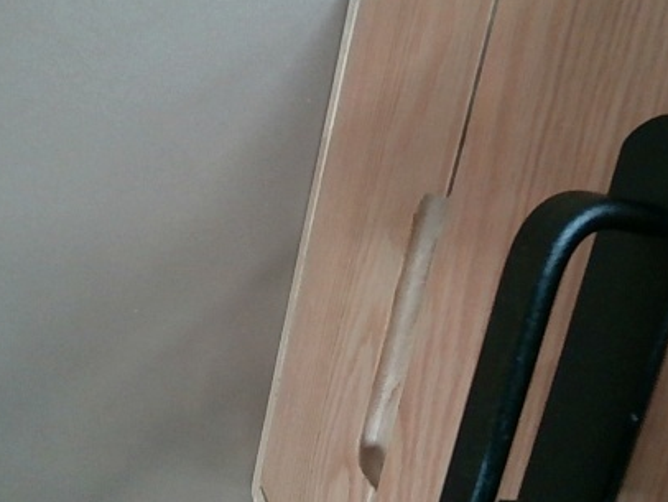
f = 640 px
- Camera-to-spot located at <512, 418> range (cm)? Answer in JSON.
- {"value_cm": 12.5}
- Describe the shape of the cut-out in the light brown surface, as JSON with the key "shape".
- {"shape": "long narrow slot with rounded ends"}
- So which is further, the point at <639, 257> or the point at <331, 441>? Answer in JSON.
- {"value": "point at <331, 441>"}
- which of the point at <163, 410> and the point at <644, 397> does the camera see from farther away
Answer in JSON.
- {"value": "point at <163, 410>"}
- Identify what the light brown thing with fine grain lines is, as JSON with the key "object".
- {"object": "wooden furniture panel"}
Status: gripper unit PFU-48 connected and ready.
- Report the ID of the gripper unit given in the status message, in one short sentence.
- The gripper unit's ID is PFU-48.
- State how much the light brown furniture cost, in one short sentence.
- I can't tell its price from the photo.
